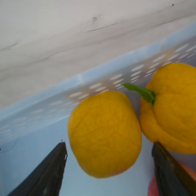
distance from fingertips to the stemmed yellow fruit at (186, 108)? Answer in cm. 6.2 centimeters
